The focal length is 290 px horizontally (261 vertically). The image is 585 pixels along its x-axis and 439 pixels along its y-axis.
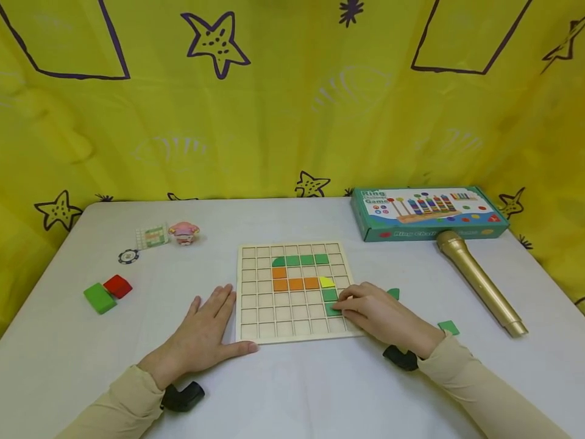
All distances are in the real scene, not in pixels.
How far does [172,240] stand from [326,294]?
1.143 feet

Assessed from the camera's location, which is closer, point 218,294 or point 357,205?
point 218,294

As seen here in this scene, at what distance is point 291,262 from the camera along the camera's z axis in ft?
1.910

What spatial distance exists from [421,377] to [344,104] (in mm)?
523

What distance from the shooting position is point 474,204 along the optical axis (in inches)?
26.06

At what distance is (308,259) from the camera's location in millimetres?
587

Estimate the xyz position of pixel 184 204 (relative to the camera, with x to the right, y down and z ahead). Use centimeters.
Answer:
(-27.0, -4.2, 71.0)

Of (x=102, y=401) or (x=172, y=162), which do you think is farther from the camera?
(x=172, y=162)

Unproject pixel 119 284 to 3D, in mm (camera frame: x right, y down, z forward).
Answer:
(-311, 128, 509)

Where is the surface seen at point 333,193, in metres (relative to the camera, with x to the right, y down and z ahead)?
(0.104, -0.074, 0.732)

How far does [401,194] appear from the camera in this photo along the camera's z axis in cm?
67.8

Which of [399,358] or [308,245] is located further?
[308,245]

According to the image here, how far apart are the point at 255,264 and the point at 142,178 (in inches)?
13.78

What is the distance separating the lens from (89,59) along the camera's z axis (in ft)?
1.434

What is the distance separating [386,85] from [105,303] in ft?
2.144

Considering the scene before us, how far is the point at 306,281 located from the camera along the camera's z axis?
0.552 meters

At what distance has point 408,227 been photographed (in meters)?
0.610

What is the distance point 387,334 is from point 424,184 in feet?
1.540

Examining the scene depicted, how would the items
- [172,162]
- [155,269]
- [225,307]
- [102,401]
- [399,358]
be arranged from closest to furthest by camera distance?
[102,401]
[399,358]
[225,307]
[155,269]
[172,162]

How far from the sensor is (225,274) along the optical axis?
21.85 inches

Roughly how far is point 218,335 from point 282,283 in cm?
15.5

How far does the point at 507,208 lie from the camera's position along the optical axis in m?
0.701

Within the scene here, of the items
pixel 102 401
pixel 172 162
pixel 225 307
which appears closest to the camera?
pixel 102 401
